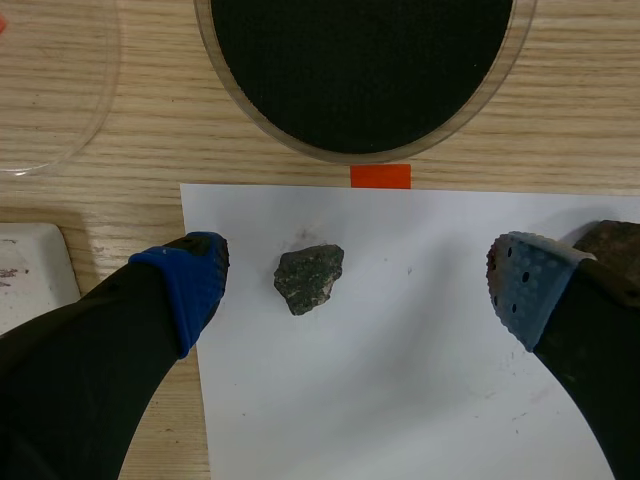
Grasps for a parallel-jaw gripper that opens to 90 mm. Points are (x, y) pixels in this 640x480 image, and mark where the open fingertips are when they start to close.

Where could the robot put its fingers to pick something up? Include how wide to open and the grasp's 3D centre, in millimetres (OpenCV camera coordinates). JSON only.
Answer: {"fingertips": [[248, 265], [371, 274]], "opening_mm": 44, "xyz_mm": [-5, 8, 141]}

